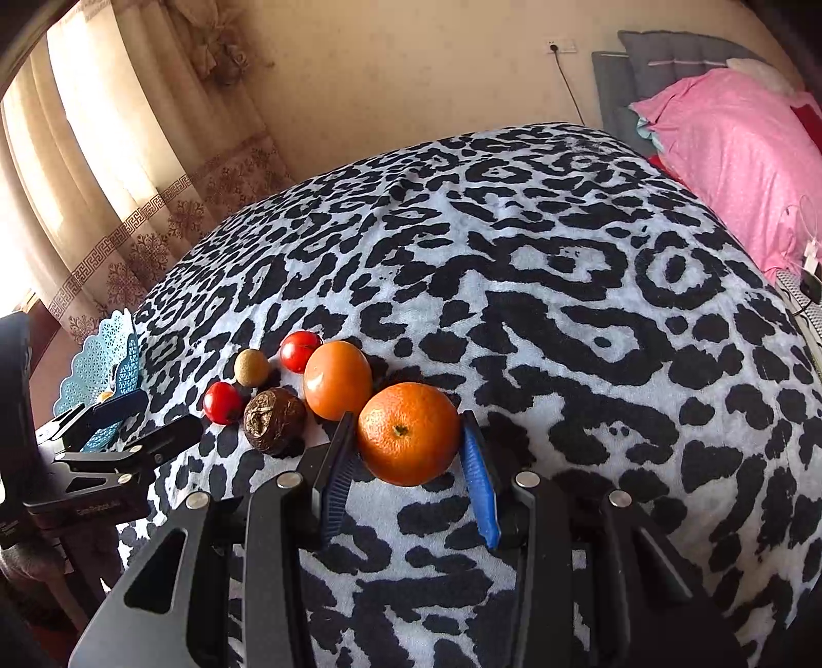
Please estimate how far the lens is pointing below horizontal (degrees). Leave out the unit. 47
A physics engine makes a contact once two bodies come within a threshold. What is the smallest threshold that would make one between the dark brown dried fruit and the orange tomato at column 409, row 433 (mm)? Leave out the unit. 63
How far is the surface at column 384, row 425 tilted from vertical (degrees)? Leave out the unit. 82
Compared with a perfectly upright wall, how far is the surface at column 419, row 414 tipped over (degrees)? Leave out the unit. 68
